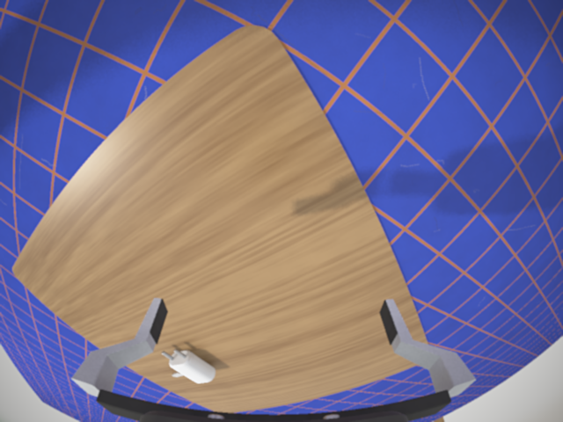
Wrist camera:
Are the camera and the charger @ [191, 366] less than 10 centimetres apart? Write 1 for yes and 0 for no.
0
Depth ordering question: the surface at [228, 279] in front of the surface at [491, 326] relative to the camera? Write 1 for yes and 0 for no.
1
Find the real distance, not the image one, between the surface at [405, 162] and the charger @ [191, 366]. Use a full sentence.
The distance from the surface at [405, 162] to the charger @ [191, 366] is 27.0 centimetres.
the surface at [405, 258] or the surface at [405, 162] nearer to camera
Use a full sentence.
In the comparison between the surface at [405, 258] and the surface at [405, 162], the closer to the camera is the surface at [405, 162].
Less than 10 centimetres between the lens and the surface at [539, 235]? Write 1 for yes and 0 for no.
0
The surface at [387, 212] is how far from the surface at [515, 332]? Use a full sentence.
The segment joining the surface at [515, 332] and the surface at [387, 212] has a length of 38.3 centimetres.
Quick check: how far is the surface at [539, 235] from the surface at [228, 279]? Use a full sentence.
The direct distance between the surface at [539, 235] and the surface at [228, 279] works out to 30.0 centimetres.
